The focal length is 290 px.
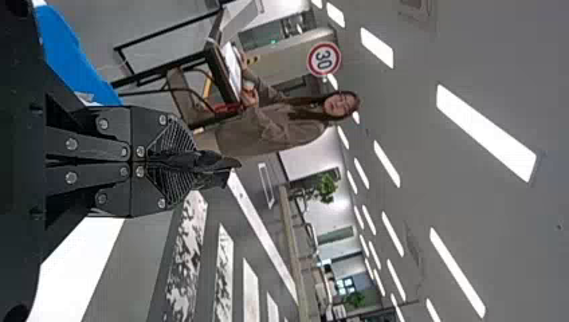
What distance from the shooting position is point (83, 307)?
49.9 cm

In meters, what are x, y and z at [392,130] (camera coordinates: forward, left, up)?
(5.284, -1.877, 0.524)

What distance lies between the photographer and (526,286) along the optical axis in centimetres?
259.8

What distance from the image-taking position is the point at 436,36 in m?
2.952

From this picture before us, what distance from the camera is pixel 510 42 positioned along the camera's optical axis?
2013mm

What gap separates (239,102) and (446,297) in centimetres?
522.1

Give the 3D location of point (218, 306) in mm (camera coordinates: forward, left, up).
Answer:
(2646, 648, -1343)

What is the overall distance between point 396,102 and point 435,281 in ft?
10.887

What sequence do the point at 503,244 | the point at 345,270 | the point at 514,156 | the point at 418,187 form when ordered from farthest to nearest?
the point at 345,270
the point at 418,187
the point at 503,244
the point at 514,156

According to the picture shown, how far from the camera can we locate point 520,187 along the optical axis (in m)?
2.306

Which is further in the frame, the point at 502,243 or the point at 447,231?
the point at 447,231

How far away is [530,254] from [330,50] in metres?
3.478

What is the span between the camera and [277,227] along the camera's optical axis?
6.839m

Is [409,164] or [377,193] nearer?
[409,164]

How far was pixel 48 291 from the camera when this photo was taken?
0.450 metres

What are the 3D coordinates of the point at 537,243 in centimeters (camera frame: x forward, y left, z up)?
(229.4, -197.0, -66.6)

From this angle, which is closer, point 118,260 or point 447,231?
point 118,260

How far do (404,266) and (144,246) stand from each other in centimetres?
685.4

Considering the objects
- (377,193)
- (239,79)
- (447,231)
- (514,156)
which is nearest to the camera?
(239,79)

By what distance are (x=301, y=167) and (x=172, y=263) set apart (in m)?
8.763

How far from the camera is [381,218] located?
26.881 feet

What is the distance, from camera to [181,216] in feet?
8.338

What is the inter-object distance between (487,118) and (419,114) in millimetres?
1533
